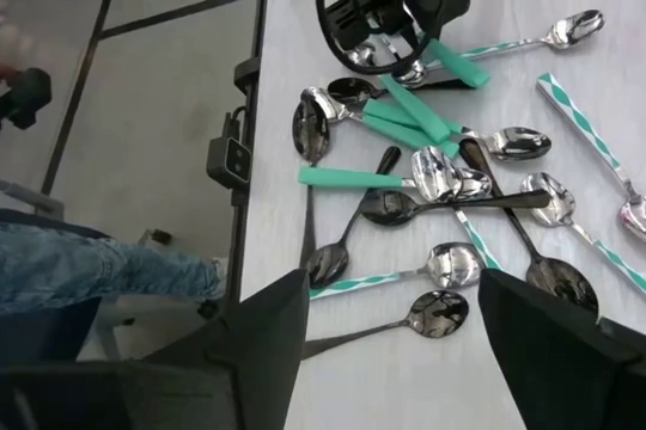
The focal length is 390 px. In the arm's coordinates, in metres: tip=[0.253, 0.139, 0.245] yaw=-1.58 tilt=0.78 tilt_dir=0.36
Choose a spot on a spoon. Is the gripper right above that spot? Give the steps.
Spoon: at (434, 318)
Spot straight below the gripper: (467, 336)
Gap right in the picture ≈ -0.024 m
Gap up in the picture ≈ 0.015 m
Picture right, in the arm's axes = (cos(yaw), sin(yaw)) = (cos(-1.58), sin(-1.58)) = (-0.009, -1.000)
Picture up, in the arm's axes = (-sin(yaw), cos(yaw)) = (1.000, -0.009)
Move = gap right × picture right + gap up × picture up = -0.024 × (-0.009, -1.000) + 0.015 × (1.000, -0.009) = (0.015, 0.024) m
Goal = tip + move = (0.253, 0.139) + (0.015, 0.024) = (0.268, 0.163) m
Length of the move = √(0.015² + 0.024²) = 0.028 m
Lined up (within 0.02 m)? 0.028 ≥ 0.02, so no
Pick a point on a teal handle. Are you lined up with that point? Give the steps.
Teal handle: at (432, 124)
Spot straight below the gripper: (467, 336)
Gap right in the picture ≈ -0.013 m
Gap up in the picture ≈ 0.201 m
Picture right, in the arm's axes = (cos(yaw), sin(yaw)) = (cos(-1.58), sin(-1.58)) = (-0.009, -1.000)
Picture up, in the arm's axes = (-sin(yaw), cos(yaw)) = (1.000, -0.009)
Move = gap right × picture right + gap up × picture up = -0.013 × (-0.009, -1.000) + 0.201 × (1.000, -0.009) = (0.201, 0.011) m
Goal = tip + move = (0.253, 0.139) + (0.201, 0.011) = (0.454, 0.150) m
Length of the move = √(0.201² + 0.011²) = 0.201 m
Lined up (within 0.02 m)? 0.201 ≥ 0.02, so no
